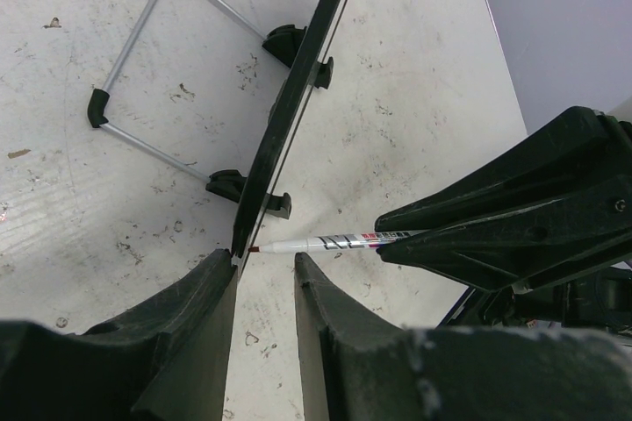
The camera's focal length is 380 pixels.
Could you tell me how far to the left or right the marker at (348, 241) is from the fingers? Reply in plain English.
Roughly 1.9 inches to the right for the marker at (348, 241).

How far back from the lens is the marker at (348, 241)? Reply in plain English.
Estimated at 9.0 inches.

